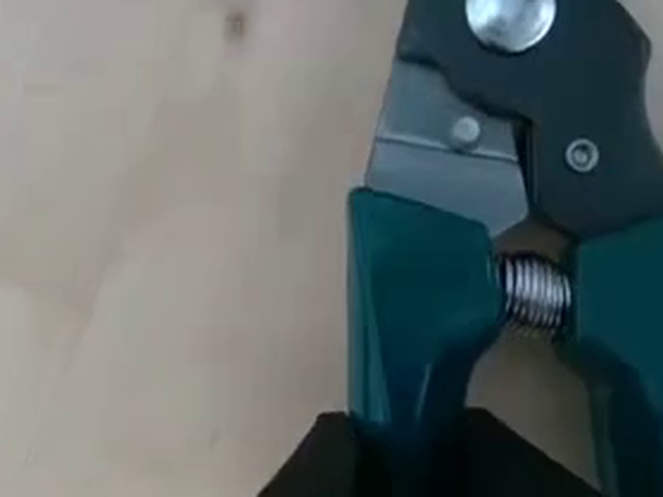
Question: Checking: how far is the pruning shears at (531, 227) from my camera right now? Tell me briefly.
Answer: Maybe 101 mm.

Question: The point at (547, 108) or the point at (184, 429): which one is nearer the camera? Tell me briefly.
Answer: the point at (547, 108)

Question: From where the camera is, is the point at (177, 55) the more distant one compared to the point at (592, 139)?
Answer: Yes.

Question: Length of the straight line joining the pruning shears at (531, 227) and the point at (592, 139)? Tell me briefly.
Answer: Somewhere around 13 mm.

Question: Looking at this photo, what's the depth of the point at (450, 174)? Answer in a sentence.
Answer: The camera is 99 mm from the point at (450, 174).

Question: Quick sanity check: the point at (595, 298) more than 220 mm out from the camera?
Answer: No.

